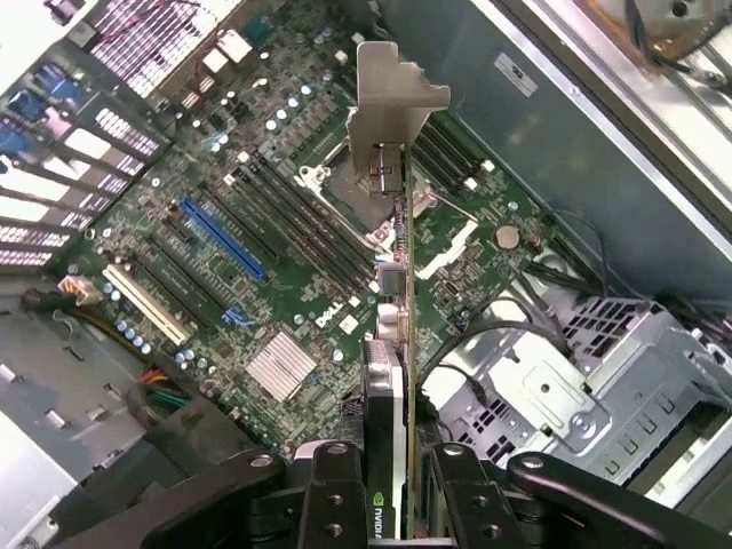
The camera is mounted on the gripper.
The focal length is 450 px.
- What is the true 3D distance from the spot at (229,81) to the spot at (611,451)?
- ~15.9 in
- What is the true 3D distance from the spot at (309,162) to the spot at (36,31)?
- ~7.7 in
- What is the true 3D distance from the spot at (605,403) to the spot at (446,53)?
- ~10.5 in
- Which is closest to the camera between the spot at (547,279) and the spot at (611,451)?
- the spot at (611,451)
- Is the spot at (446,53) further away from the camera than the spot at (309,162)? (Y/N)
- N
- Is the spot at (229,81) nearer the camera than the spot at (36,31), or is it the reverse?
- the spot at (36,31)
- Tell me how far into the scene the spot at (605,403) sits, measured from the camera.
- ~12.0 in
